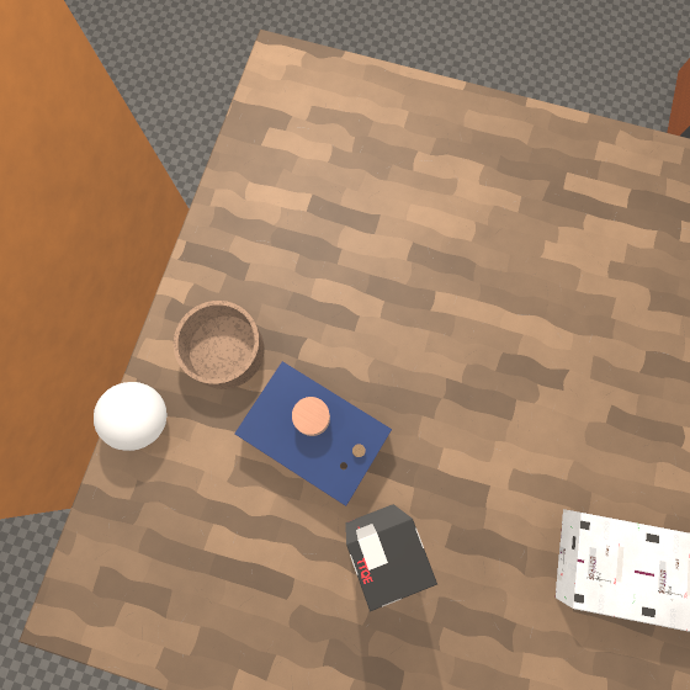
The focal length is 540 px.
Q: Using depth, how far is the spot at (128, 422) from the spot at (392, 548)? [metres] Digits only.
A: 0.27
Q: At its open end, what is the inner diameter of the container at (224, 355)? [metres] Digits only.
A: 0.08
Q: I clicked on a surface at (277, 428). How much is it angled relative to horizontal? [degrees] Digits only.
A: 0
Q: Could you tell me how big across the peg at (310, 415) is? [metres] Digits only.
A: 0.03
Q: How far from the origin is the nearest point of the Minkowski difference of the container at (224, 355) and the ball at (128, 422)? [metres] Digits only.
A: 0.03
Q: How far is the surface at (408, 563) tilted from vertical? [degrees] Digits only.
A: 90
